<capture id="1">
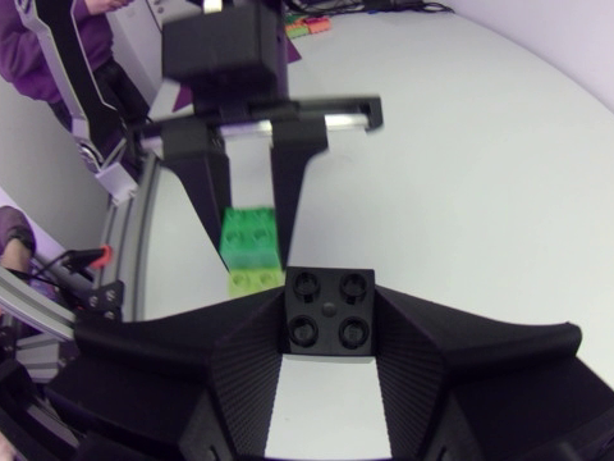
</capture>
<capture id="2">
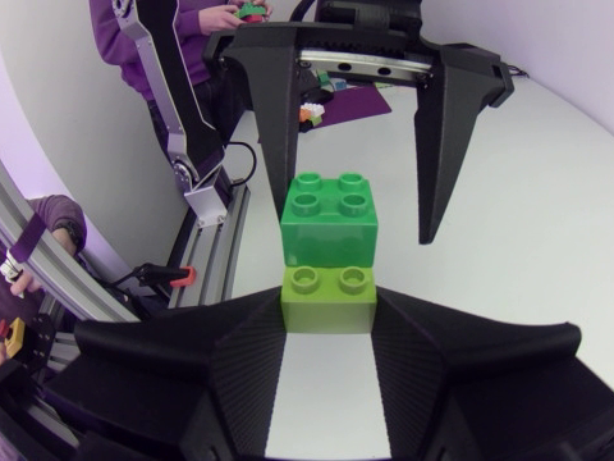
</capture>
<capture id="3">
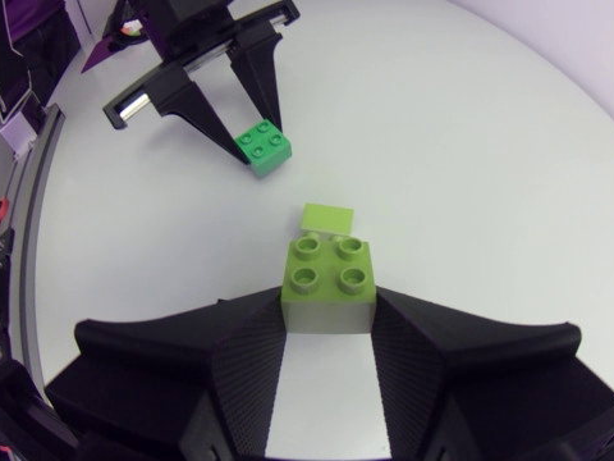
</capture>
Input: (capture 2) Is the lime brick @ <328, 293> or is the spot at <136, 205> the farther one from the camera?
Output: The spot at <136, 205>.
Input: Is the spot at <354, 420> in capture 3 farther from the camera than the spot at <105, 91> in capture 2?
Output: No.
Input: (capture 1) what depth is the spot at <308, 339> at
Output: Approximately 9.3 cm.
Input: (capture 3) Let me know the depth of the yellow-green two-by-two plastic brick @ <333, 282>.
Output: Approximately 10.1 cm.
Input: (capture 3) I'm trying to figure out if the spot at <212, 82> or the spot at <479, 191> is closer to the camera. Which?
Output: The spot at <479, 191>.
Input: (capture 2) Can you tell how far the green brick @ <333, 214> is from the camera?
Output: Approximately 10.5 cm.
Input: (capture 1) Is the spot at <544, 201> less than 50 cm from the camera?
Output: Yes.
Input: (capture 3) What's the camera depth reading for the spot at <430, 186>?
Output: Approximately 22.3 cm.
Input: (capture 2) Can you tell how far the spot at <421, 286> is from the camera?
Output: Approximately 32.2 cm.
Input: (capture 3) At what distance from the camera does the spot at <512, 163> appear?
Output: Approximately 22.9 cm.
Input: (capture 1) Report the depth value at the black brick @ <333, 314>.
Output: Approximately 9.5 cm.
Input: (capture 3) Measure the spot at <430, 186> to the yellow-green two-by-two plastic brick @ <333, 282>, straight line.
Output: Approximately 16.2 cm.
